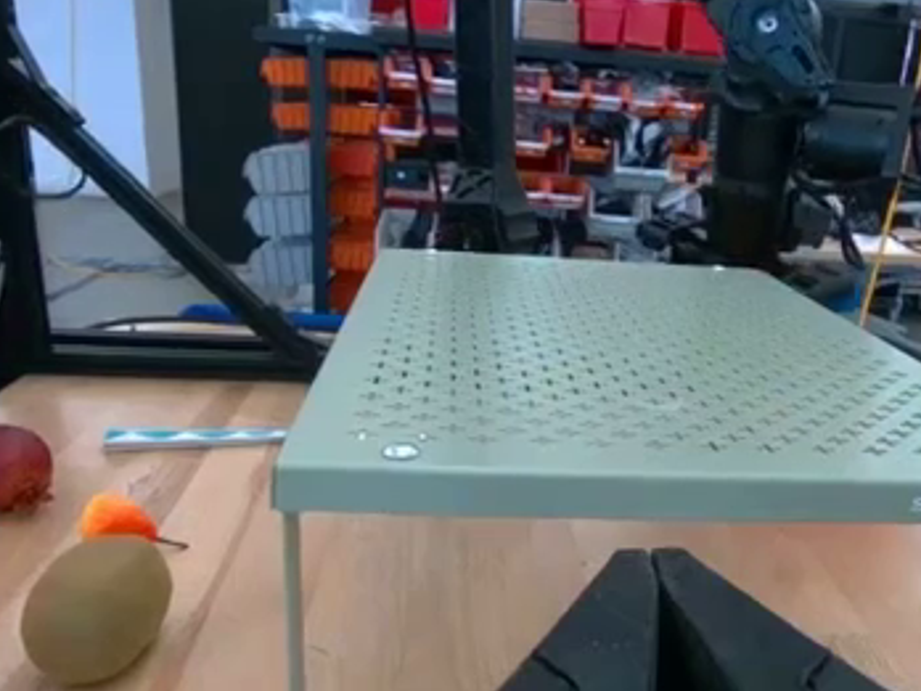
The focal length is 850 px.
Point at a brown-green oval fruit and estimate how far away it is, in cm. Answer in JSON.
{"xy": [96, 604], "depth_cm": 34.1}
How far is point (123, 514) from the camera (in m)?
0.443
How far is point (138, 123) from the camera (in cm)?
459.2
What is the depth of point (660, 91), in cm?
226.1
